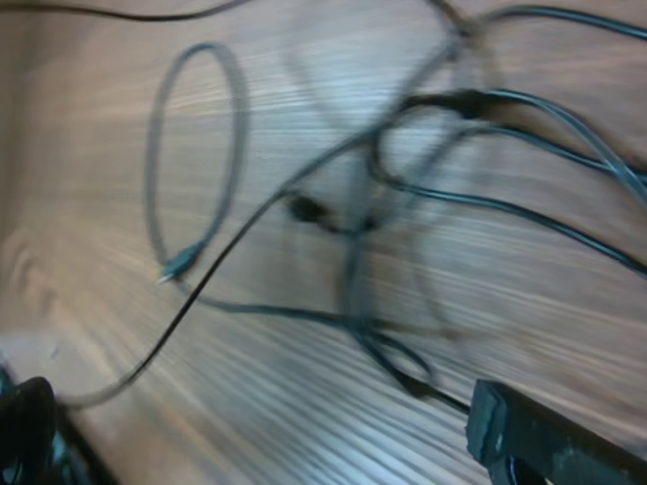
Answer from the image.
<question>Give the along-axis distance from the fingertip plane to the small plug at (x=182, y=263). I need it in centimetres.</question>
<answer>Approximately 24.7 cm.</answer>
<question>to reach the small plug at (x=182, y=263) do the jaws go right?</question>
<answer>no</answer>
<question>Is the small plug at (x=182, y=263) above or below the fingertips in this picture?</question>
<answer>Above.</answer>
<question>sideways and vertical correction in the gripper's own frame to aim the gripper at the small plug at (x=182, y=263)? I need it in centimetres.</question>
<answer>Left by 7.3 cm, down by 9.5 cm.</answer>
